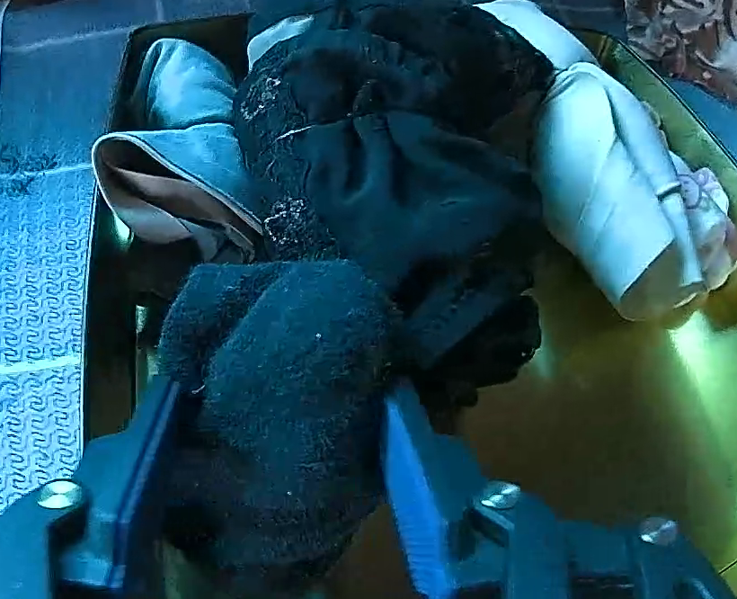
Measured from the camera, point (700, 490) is 0.190 m away.
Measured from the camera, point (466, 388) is 0.151 m away.
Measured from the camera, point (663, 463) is 0.196 m away.
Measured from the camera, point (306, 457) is 0.108 m away.
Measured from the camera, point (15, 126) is 0.237 m away.
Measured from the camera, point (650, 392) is 0.213 m away.
